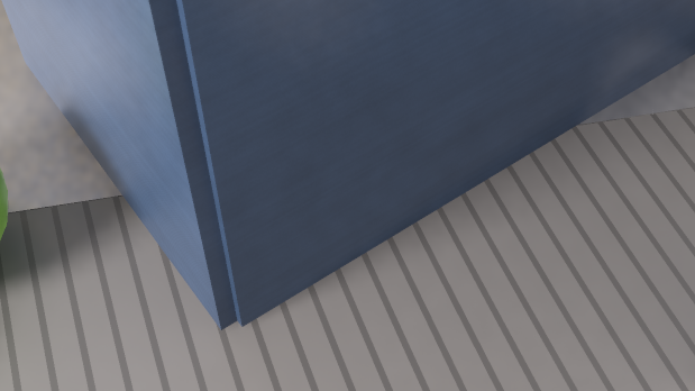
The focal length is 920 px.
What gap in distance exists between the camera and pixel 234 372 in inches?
13.45

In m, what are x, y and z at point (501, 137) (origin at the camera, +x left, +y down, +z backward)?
(-0.064, -0.024, -0.381)

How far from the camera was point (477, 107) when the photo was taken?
0.35 m

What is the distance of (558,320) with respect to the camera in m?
0.35

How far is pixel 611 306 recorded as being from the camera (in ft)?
1.18

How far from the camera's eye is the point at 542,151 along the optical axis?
1.343 feet

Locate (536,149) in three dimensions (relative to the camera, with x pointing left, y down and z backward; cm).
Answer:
(-8.5, -2.0, -41.0)

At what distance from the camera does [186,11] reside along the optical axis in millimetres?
232

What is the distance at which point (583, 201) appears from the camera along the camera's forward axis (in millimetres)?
391

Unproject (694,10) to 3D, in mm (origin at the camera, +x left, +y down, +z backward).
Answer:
(-158, -84, -414)

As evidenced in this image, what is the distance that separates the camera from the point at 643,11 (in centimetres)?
38.4

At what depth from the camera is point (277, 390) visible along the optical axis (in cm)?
33.7
